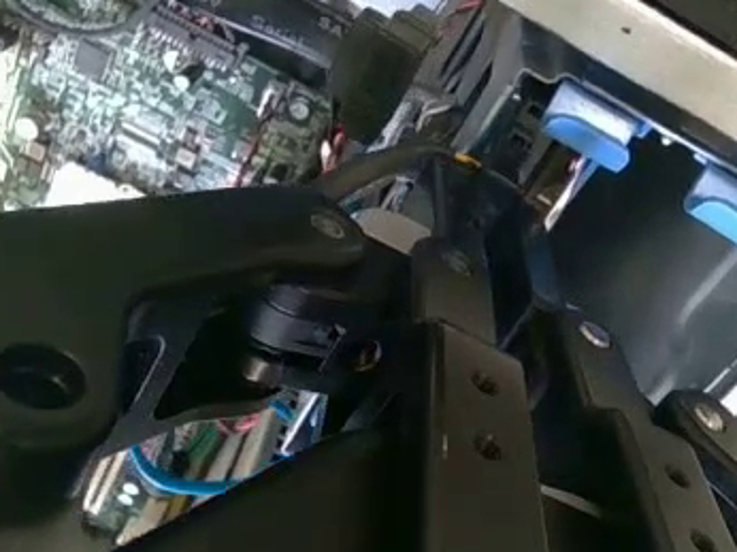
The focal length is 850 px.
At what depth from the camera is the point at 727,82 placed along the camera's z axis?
4.88 inches

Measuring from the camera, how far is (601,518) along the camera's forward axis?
0.093 meters

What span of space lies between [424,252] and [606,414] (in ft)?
0.112

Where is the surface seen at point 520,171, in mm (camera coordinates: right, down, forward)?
(29, -20, 157)

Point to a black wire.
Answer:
(378,169)

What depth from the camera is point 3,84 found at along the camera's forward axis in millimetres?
316

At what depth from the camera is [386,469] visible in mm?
87

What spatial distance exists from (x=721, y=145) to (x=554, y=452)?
6.3 centimetres

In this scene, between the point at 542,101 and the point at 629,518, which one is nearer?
the point at 629,518

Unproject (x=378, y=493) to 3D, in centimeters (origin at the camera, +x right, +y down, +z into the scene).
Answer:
(0.1, 2.1, 8.4)

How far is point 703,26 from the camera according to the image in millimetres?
120

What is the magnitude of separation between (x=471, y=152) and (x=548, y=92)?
1.9 centimetres

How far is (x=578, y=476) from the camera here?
102 millimetres

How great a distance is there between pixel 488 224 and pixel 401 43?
0.059 m

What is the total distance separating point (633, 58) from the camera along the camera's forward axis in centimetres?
12.5

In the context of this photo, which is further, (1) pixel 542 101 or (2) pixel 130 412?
(1) pixel 542 101

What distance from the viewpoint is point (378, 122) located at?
10.4 centimetres

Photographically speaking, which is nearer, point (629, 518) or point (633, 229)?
point (629, 518)
